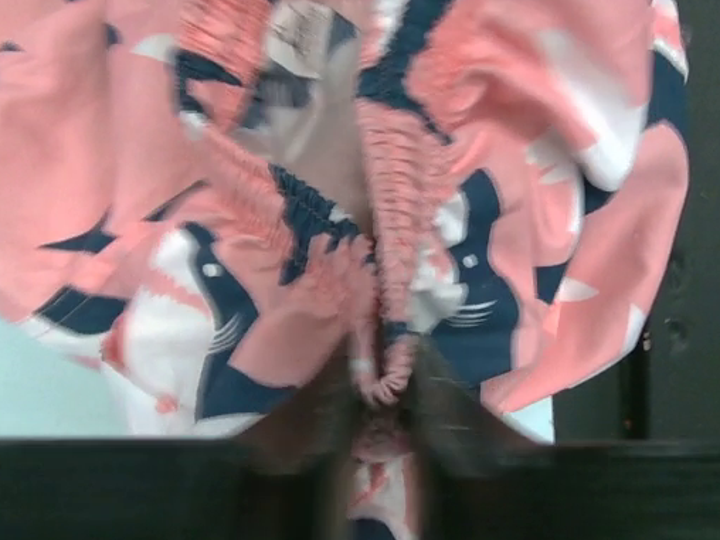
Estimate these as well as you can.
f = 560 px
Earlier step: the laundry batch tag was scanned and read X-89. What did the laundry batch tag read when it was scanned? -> It read X-89
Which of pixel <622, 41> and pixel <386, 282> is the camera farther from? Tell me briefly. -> Probably pixel <622, 41>.
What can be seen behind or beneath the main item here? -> There is a pale, bluish-white surface, with a dark, nearly black area along the right side.
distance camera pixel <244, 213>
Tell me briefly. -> Roughly 6.9 inches from the viewpoint.
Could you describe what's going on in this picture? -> A coral-pink piece of fabric with a navy and white shark print fills most of the view, with a gathered, stretchy edge running down its middle. Dark, blurry gripper parts at the bottom meet the gathered edge. A pale surface and something dark show around the fabric.
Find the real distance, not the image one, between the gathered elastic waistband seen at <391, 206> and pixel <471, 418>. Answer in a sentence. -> That's roughly 2.4 inches.
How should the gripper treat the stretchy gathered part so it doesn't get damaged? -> Pinch it gently and avoid overstretching it
